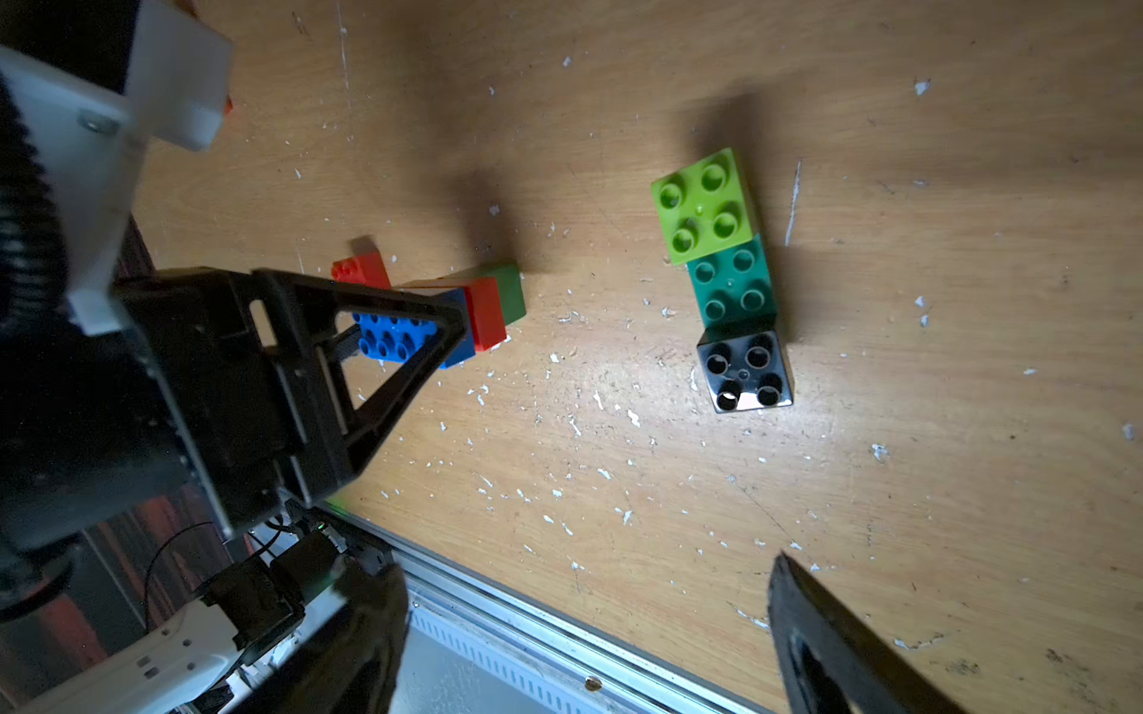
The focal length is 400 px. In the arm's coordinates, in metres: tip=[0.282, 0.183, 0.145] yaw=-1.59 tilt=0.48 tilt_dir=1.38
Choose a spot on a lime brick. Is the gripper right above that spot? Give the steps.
Lime brick: at (704, 206)
Spot straight below the gripper: (703, 364)
Offset right in the picture ≈ 0.000 m
Offset up in the picture ≈ 0.074 m
Picture right, in the arm's axes = (cos(yaw), sin(yaw)) = (cos(-1.59), sin(-1.59)) = (-0.019, -1.000)
Picture up, in the arm's axes = (-sin(yaw), cos(yaw)) = (1.000, -0.019)
Move = offset right · picture right + offset up · picture up = 0.000 · (-0.019, -1.000) + 0.074 · (1.000, -0.019) = (0.074, -0.001) m
Goal = tip + move = (0.282, 0.183) + (0.074, -0.001) = (0.356, 0.182) m
Distance to move = √(0.074² + (-0.001)²) = 0.074 m
Lined up (within 0.02 m)? 0.074 ≥ 0.02, so no
